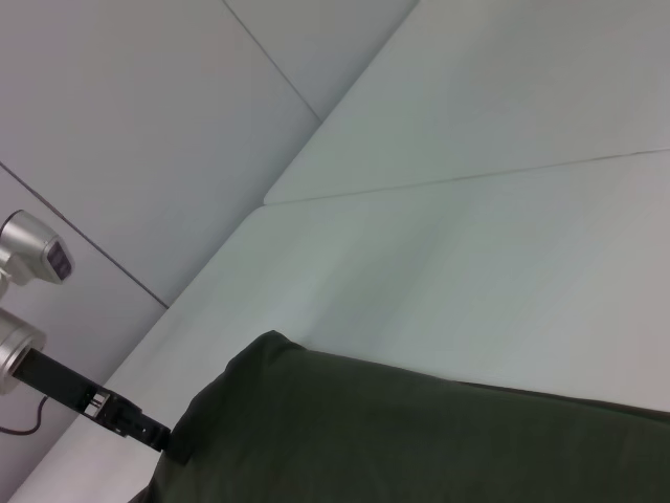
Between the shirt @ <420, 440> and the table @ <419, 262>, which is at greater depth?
The table

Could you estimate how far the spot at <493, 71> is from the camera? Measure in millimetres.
738 mm

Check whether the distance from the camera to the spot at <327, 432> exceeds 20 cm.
Yes

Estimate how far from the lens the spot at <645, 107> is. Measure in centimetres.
50.5 cm

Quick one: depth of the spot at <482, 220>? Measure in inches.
21.3 in

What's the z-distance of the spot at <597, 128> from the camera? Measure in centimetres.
52.7 cm

